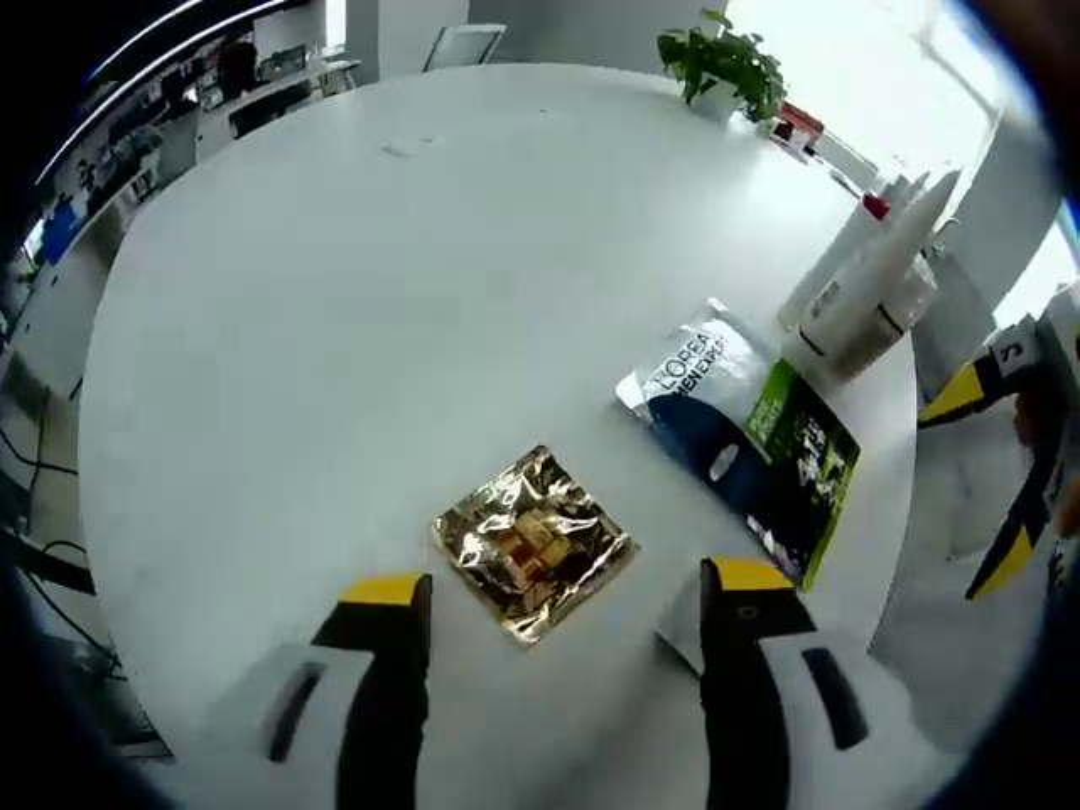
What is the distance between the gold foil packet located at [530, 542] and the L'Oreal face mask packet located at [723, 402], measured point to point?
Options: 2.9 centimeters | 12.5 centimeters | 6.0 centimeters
12.5 centimeters
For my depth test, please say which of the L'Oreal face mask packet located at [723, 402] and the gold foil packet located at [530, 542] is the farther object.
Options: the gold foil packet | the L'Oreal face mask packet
the L'Oreal face mask packet
